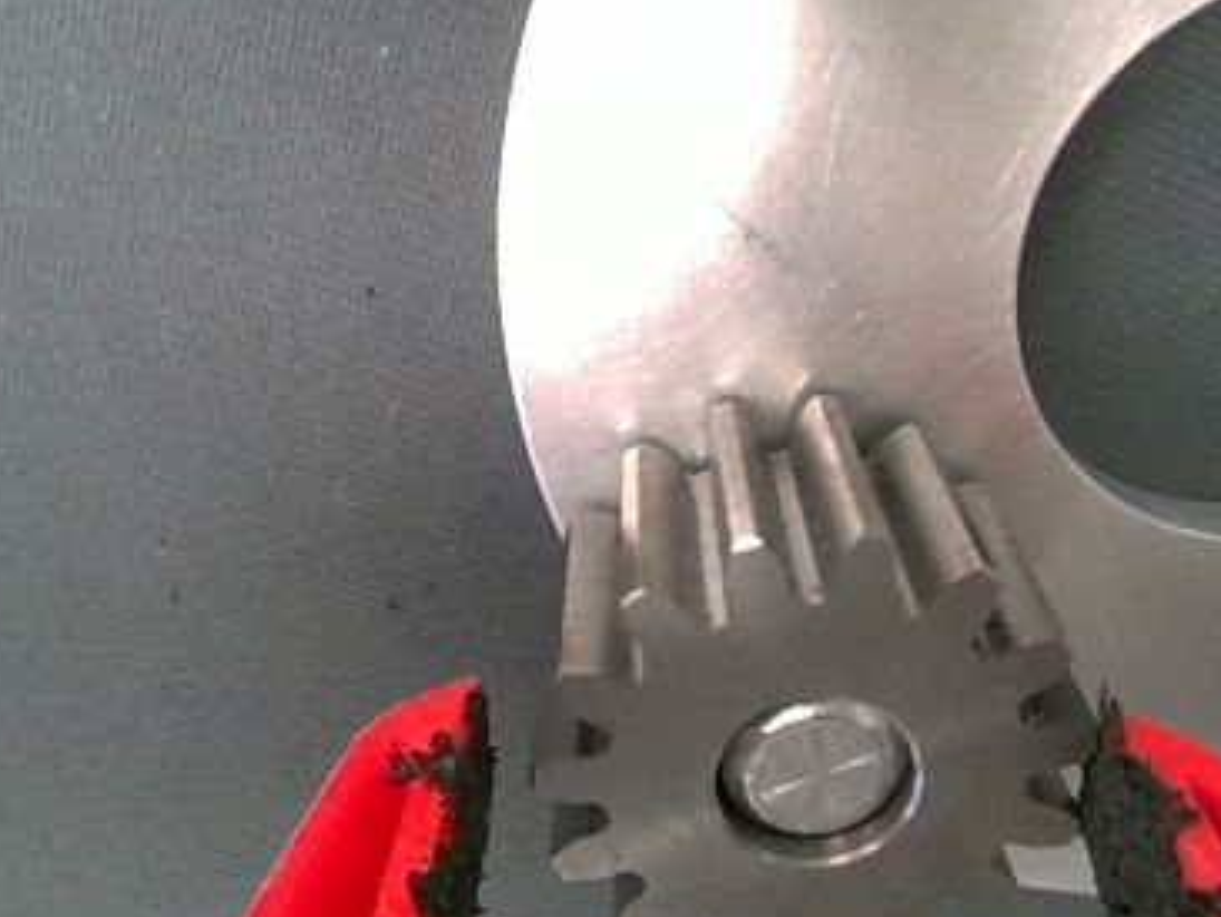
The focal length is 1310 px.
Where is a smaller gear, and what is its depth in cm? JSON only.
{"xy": [801, 694], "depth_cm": 9.1}
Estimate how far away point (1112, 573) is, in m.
0.125
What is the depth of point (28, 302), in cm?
11.7
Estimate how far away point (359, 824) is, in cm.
7.9
